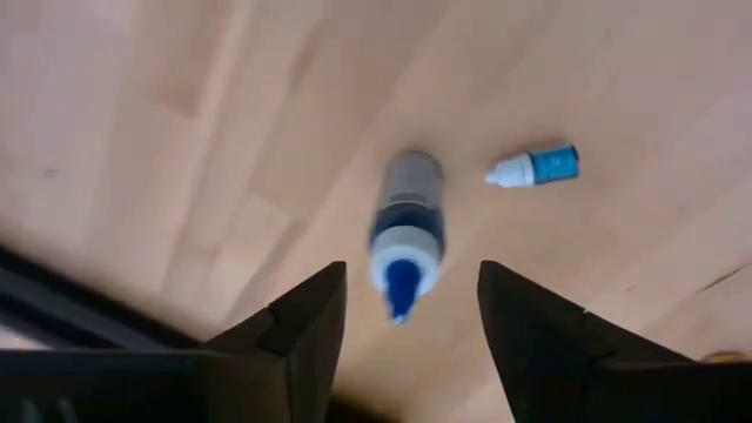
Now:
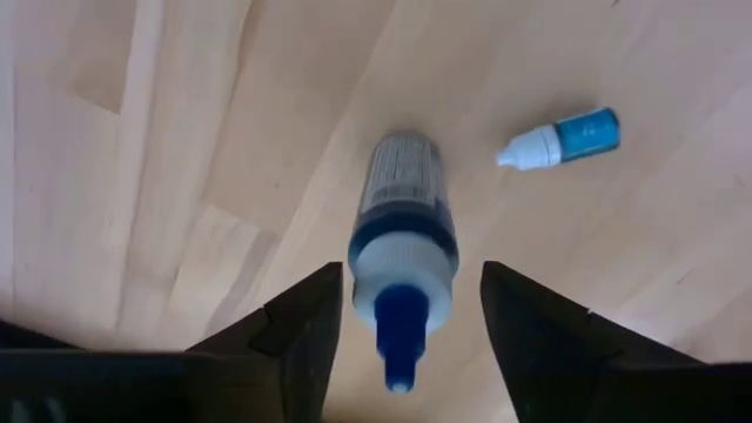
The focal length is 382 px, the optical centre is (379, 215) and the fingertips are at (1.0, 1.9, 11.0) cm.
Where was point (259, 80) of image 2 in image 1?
[306, 102]
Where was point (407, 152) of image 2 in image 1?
[415, 167]
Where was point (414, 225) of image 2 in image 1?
[417, 221]
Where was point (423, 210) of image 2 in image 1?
[425, 212]
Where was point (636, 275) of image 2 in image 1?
[594, 280]
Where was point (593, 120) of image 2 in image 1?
[559, 154]
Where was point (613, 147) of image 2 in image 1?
[575, 176]
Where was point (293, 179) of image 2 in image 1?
[322, 180]
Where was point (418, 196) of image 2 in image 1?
[422, 201]
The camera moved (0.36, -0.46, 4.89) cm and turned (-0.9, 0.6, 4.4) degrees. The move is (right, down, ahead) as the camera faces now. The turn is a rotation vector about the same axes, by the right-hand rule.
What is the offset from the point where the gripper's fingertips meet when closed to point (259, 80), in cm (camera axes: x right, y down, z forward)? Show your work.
Same point in image 1: (306, 102)
Lens distortion: small
With the camera's turn undone = (306, 102) rotated by (0.9, -0.6, -4.4) degrees = (293, 101)
Disparity in x = 293 - 259 = 34 px
Pixels from centre = 293 - 379 = -86 px
Depth = (focal length · move right - pixels from centre · move ahead) / disparity = (382 · 0.36 - (-86) · 4.89) / 34 = (137.52 - (-420.54)) / 34 = 558.06 / 34 = 16.4 cm
Right of the camera = (x - centre x) · depth / focal length = (259 - 379) · 16.4 / 382 = -5.2 cm
Down from the camera = (y - centre y) · depth / focal length = (80 - 215) · 16.4 / 382 = -5.8 cm
From the fingertips = (right, down, depth) - fingertips = (-5.2, -5.8, 16.4) - (1.0, 1.9, 11.0) = (-6.2, -7.7, 5.4) cm
Between the fingers? no
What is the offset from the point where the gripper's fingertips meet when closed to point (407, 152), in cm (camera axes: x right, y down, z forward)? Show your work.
Same point in image 1: (415, 167)
Lens distortion: small
With the camera's turn undone = (415, 167) rotated by (0.9, -0.6, -4.4) degrees = (407, 158)
Disparity in y = 158 - 152 = 6 px, too small to triangulate
Depth by eye ≈ 15.5 cm
Right of the camera = (x - centre x) · depth / focal length = (407 - 379) · 15.5 / 382 = 1.1 cm
Down from the camera = (y - centre y) · depth / focal length = (152 - 215) · 15.5 / 382 = -2.6 cm
From the fingertips = (right, down, depth) - fingertips = (1.1, -2.6, 15.5) - (1.0, 1.9, 11.0) = (0.1, -4.5, 4.5) cm
Between the fingers? no
